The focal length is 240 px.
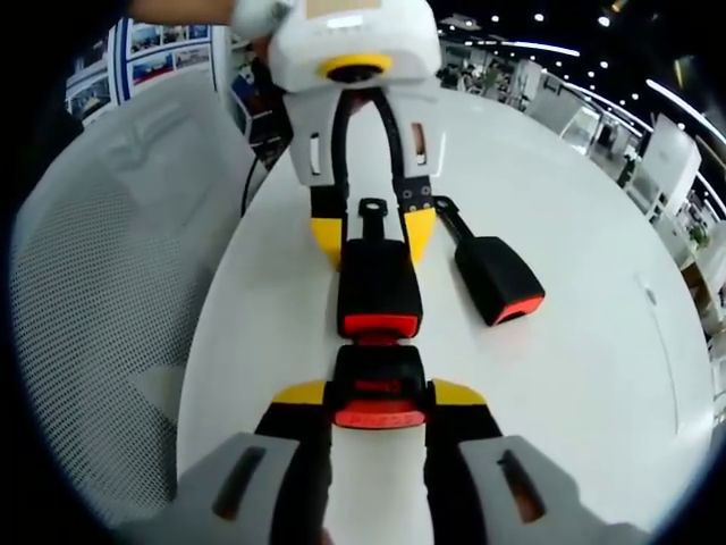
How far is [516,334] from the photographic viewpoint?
0.156 meters

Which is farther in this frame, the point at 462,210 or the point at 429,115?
the point at 462,210

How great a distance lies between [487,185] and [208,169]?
350mm

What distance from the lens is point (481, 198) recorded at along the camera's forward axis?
266 millimetres

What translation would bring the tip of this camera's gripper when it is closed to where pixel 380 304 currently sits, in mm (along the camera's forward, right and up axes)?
(9, 1, 46)

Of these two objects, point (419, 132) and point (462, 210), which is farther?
point (462, 210)

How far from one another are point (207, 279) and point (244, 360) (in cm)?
10.9

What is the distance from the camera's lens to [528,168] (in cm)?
36.4

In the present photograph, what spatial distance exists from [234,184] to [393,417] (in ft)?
0.917

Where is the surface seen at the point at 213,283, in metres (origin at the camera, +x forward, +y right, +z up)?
(0.172, -0.133, -0.005)

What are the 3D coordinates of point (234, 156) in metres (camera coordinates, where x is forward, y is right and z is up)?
(0.230, -0.166, 0.148)

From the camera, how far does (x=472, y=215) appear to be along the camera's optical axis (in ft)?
0.791

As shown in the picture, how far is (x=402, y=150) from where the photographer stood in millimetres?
131

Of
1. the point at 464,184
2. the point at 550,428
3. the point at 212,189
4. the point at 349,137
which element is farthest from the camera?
the point at 349,137

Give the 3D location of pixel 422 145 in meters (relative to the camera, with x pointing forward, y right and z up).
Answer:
(0.130, 0.032, 0.081)

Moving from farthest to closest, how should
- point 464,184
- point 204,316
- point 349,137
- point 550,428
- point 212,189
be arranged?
point 349,137, point 464,184, point 212,189, point 204,316, point 550,428

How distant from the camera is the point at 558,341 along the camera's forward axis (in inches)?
5.96

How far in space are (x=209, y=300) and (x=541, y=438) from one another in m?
0.273

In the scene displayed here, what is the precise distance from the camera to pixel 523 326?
0.527ft

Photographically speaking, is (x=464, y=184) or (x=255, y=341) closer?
(x=255, y=341)

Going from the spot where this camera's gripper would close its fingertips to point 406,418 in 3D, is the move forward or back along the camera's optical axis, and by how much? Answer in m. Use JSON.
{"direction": "back", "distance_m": 0.022}

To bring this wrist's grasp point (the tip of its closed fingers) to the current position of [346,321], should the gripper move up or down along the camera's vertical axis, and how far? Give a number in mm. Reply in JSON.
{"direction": "up", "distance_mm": 37}

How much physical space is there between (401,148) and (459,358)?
14.0 cm

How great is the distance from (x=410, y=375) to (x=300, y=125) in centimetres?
15.6

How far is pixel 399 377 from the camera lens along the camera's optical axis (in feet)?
0.374

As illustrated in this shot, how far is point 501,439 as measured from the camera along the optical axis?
0.178ft

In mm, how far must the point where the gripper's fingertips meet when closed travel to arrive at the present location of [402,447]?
41
